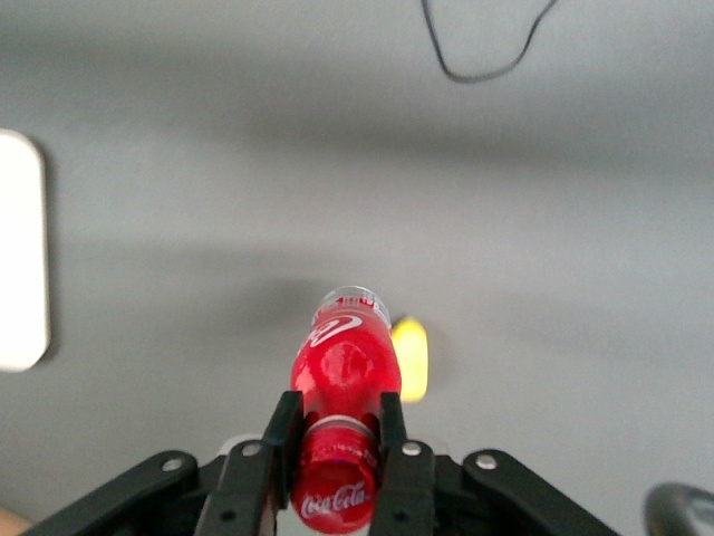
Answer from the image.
Operator: From the viewpoint of this shot, is the spot at column 434, row 343 under 20 centimeters away?
Robot: No
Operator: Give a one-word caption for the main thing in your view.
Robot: Bottle
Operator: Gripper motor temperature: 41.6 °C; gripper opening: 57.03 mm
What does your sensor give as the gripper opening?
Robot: My gripper opening reads 57.03 mm.
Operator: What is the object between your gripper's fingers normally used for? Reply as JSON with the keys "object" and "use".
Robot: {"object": "Coca-Cola bottle", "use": "holding a soft drink"}
Operator: Quick one: depth of the point located at column 20, row 269? Give it in cm.
Robot: 48.2 centimeters
Operator: Depth of the bottle located at column 340, row 357 from the viewer? Give it in cm.
Robot: 16.9 centimeters
Operator: Give the 3D distance separating the point located at column 20, row 269 and the spot at column 240, row 374. Give it in cm.
Robot: 27.4 centimeters
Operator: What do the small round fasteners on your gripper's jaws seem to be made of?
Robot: Shiny metal, probably steel
